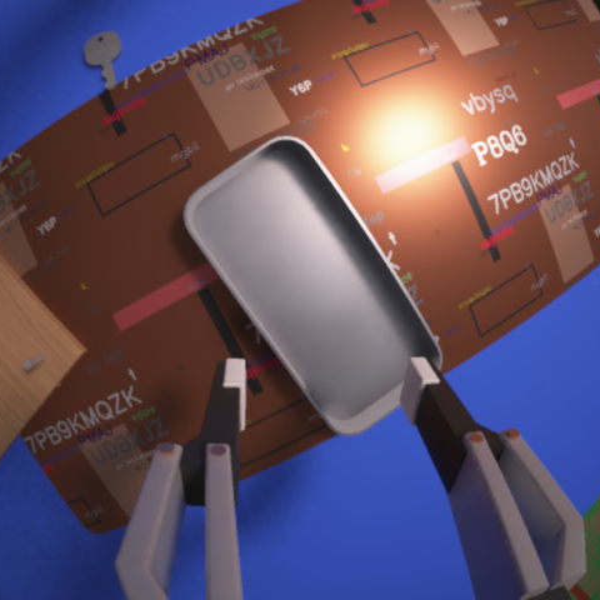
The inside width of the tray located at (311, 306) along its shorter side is 7.3 cm.
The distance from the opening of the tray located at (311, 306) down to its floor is 2.0 cm.
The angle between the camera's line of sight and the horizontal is 81°.
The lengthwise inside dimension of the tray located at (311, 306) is 15.6 cm.
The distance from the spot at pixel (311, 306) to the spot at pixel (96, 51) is 20.6 cm.
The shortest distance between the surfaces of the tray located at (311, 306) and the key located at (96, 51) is 8.9 cm.
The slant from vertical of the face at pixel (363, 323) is 90°.
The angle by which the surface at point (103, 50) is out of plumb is 90°.
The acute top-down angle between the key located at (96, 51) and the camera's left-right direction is 74°.
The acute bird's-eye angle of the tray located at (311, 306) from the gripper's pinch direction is 54°.
